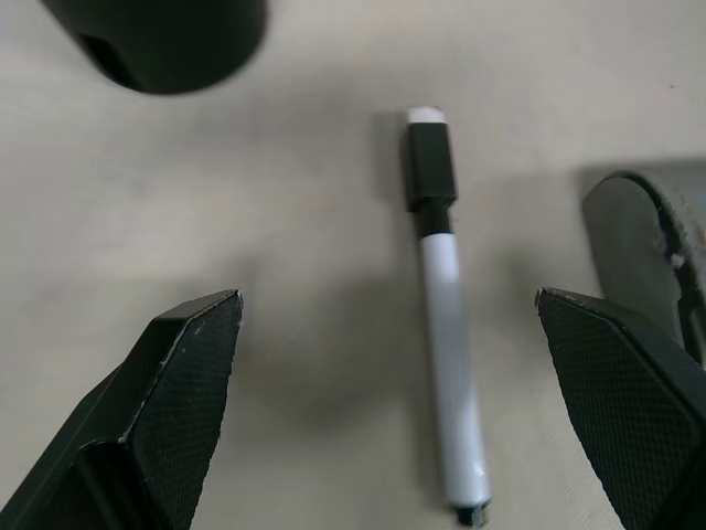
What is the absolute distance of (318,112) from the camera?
0.140 m

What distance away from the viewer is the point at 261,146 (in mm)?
134

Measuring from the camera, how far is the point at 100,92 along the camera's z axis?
0.137 meters

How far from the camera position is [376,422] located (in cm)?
11.2

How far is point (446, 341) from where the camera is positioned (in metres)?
0.110

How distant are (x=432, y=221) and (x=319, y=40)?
0.080 m

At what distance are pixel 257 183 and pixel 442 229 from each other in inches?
2.21

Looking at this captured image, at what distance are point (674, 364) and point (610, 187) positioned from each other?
7.4 centimetres

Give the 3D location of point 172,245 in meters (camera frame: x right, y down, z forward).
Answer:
(-0.051, -0.006, 0.120)

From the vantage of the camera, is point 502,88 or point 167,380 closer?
point 167,380

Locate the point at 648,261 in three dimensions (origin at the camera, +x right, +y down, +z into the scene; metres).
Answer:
(0.076, -0.002, 0.112)

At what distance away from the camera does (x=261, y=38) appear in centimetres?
14.7

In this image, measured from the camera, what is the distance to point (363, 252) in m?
0.126

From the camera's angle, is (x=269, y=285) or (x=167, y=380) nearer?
(x=167, y=380)

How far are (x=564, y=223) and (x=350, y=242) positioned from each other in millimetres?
66

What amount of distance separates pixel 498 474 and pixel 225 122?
128 mm

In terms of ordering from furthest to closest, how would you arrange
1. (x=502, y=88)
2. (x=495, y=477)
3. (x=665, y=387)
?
(x=502, y=88)
(x=495, y=477)
(x=665, y=387)

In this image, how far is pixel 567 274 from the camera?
127mm

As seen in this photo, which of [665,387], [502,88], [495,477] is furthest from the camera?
[502,88]

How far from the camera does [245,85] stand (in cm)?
14.2

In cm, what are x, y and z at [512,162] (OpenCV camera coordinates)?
(5.0, -3.4, 13.8)

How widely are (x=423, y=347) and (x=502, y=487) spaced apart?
4.0 centimetres

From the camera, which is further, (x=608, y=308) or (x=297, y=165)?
(x=297, y=165)
